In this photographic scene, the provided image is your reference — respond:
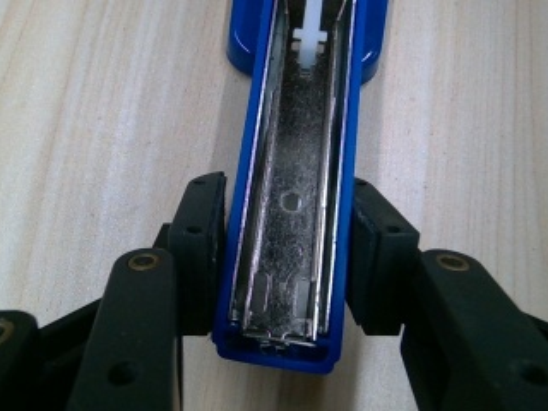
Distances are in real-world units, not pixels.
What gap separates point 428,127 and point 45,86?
128mm

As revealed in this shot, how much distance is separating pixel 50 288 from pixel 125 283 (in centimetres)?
6.0

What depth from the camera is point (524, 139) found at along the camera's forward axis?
123mm

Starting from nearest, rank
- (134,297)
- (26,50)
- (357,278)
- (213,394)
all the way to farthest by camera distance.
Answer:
(134,297) < (357,278) < (213,394) < (26,50)

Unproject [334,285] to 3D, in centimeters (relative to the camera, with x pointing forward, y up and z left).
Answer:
(7.8, -1.7, -1.3)

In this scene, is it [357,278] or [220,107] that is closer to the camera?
[357,278]

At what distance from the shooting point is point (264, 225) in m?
0.084

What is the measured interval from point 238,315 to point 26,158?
0.089 m

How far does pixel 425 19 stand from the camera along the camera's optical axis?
0.132m

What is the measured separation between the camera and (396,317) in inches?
3.06

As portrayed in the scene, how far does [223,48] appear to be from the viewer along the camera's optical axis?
0.126 metres

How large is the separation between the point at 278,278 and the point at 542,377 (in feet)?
0.152

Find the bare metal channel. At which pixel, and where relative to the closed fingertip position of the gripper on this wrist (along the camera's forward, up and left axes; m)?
[291,180], offset (-0.026, 0.013, -0.001)

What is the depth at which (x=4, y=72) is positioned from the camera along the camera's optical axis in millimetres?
121

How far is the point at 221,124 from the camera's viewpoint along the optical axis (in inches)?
4.71

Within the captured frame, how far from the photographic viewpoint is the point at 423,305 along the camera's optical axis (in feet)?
0.220

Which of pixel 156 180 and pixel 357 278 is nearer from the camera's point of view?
pixel 357 278

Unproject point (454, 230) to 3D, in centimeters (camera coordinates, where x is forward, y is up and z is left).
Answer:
(11.5, -0.7, -5.4)
